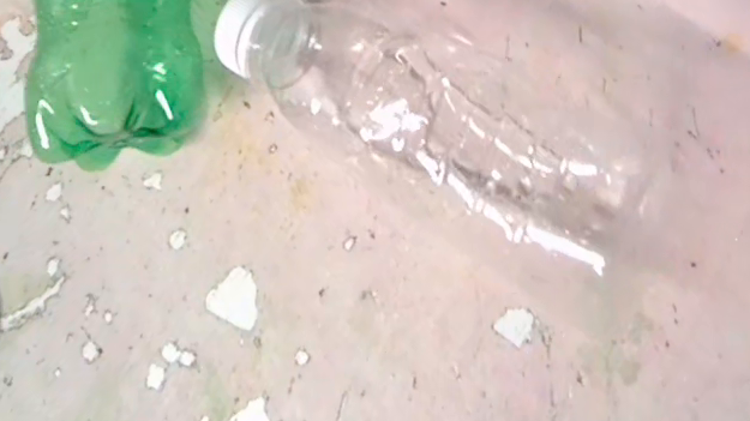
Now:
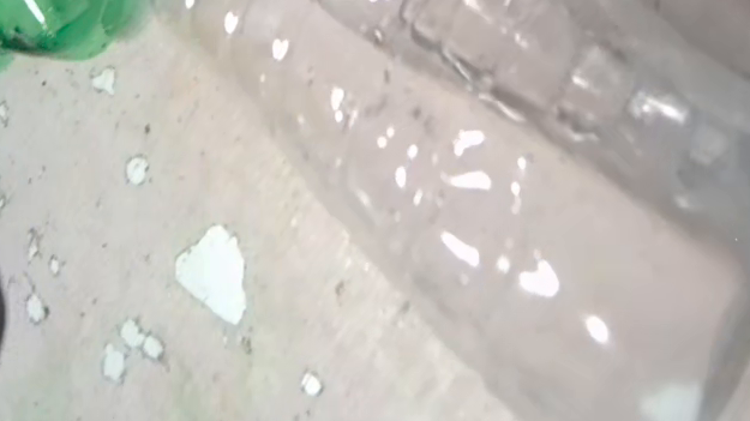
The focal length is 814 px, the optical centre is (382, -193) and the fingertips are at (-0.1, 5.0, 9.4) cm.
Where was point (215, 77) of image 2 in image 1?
[238, 169]
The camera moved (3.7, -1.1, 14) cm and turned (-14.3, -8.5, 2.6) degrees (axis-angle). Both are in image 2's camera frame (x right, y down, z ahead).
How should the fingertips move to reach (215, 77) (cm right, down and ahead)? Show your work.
Same point in image 1: (238, 169)
Lens distortion: small
Corrected for the turn = (238, 169) rotated by (14.3, 8.5, -2.6) degrees = (377, -55)
Shift in x = 377 - 215 = 162 px
Pixels from centre = 377 - 382 = -5 px
Depth = (focal length * move right - pixels from centre * move ahead) / shift = (814 * 3.7 - (-5) * 14) / 162 = (3011.8 - (-70)) / 162 = 3081.8 / 162 = 19.0 cm
Right of the camera: about -3.9 cm
Down from the camera: about 5.9 cm
Offset = (right, down, depth) - fingertips = (-3.9, 5.9, 19.0) - (-0.1, 5.0, 9.4) = (-3.8, 0.9, 9.6) cm
Between the fingers? no
